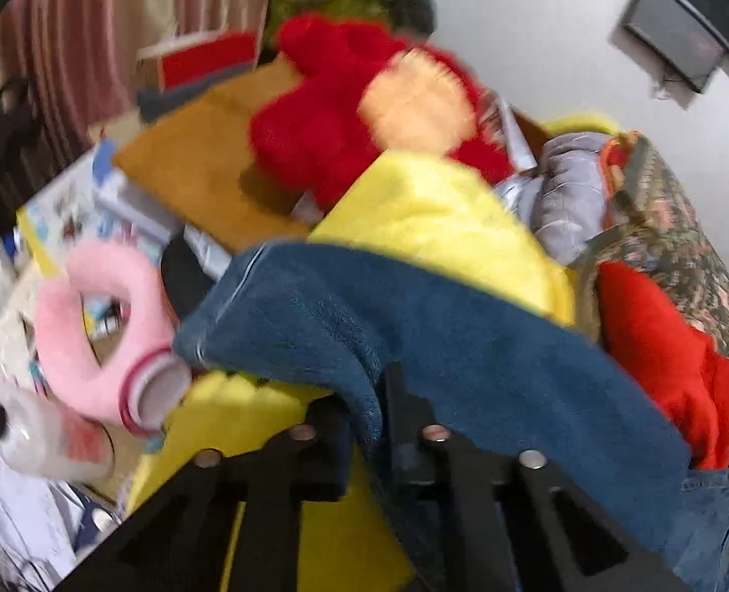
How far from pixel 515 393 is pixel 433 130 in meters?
0.21

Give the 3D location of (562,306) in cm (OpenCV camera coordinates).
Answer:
(12.9, 0.7, 17.4)

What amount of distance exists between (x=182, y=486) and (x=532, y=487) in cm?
8.1

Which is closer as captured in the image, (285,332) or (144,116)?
(285,332)

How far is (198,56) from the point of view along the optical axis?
17.33 inches

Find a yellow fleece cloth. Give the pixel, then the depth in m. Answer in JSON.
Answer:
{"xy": [446, 220], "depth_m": 0.180}

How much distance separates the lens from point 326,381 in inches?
3.89

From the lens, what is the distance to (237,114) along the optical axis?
0.30 m

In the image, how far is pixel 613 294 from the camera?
0.22 meters

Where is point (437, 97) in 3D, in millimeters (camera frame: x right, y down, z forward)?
(65, -180, 236)

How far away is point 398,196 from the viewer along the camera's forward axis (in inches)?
7.25

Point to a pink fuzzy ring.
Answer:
[96, 322]

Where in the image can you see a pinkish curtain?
(75, 43)

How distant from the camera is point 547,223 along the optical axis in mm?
302

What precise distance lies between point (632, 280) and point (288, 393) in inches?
12.10

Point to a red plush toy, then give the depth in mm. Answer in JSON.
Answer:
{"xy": [330, 135], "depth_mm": 196}

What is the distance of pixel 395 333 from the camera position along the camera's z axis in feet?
0.42

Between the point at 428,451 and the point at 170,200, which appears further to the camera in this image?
the point at 170,200

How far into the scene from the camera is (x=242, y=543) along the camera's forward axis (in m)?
0.04

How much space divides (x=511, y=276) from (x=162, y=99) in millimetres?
703

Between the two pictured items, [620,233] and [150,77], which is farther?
[150,77]
